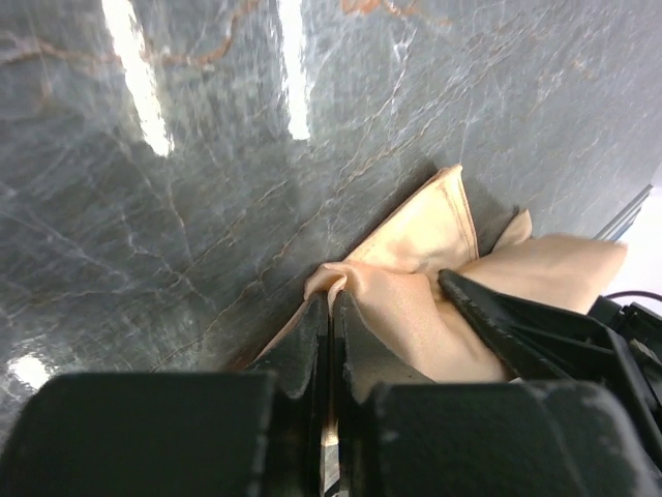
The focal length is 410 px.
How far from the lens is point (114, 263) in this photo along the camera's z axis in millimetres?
95

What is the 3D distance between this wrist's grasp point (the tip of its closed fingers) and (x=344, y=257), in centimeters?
1.9

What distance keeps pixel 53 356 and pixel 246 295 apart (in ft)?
0.176

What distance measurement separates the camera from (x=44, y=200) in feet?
0.259

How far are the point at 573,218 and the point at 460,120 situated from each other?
0.285m

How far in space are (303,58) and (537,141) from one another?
0.180m

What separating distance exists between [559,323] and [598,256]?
9.3 centimetres

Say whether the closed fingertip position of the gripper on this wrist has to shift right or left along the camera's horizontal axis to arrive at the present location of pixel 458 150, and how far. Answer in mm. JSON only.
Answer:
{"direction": "right", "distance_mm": 55}

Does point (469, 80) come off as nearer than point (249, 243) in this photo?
No

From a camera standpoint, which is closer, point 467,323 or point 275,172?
point 275,172

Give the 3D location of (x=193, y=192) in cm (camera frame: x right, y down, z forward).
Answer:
(-3.5, -1.4, 10.0)

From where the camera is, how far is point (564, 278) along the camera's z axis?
0.786ft

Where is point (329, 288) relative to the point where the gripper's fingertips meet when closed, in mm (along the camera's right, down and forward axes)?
(-1, -4, 3)

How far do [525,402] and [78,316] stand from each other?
0.326 ft

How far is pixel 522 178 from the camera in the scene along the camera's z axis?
245 mm

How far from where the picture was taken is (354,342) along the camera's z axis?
95mm

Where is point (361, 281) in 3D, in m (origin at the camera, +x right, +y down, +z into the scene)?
(0.009, 0.012, 0.157)

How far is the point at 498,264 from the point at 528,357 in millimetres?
83

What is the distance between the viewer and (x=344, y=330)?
0.103m

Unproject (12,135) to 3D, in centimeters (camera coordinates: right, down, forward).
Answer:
(-5.7, -2.0, 7.1)

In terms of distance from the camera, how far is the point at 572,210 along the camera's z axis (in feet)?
1.211

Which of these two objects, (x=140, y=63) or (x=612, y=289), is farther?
(x=612, y=289)

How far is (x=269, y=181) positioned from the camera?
0.115m

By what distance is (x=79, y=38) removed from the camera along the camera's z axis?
70 millimetres

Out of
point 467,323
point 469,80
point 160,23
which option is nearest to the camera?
point 160,23

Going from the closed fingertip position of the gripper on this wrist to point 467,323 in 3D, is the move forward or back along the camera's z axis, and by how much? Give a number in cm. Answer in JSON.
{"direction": "forward", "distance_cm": 3.7}

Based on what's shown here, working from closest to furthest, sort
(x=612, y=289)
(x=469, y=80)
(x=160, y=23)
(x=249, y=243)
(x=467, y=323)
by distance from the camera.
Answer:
(x=160, y=23) < (x=249, y=243) < (x=469, y=80) < (x=467, y=323) < (x=612, y=289)
